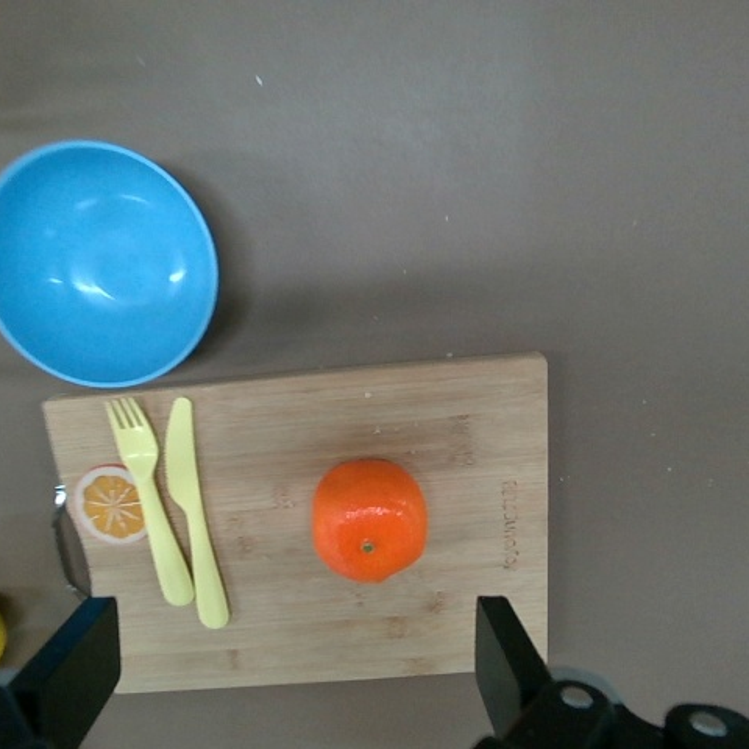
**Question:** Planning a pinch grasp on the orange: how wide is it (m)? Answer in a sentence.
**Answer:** My estimate is 0.071 m.

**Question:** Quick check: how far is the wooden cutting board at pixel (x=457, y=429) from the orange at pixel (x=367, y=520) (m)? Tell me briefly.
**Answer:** Close to 0.090 m.

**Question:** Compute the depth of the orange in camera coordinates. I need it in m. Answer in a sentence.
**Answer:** I'd say 0.351 m.

